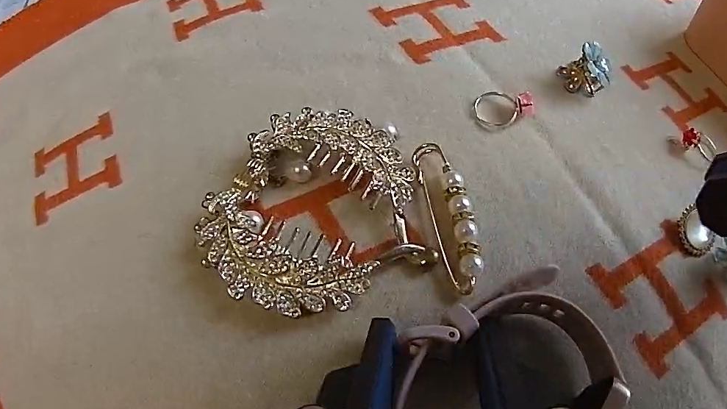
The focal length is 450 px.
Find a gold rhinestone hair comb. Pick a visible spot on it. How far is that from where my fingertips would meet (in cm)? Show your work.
Where the fingertips would meet: pixel (427, 337), depth ≈ 13.1 cm
Gold rhinestone hair comb: pixel (293, 279), depth ≈ 12.7 cm
Ahead = object depth − fingertip depth = 12.7 − 13.1 = -0.4 cm
Right of the fingertips ≈ -3.9 cm
Down from the fingertips ≈ -1.7 cm
Distance = √(ahead² + right² + down²) = √((-0.4)² + (-3.9)² + (-1.7)²) = 4.3 cm
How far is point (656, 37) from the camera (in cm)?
20.7
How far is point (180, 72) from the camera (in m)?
0.17
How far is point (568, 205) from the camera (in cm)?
15.4
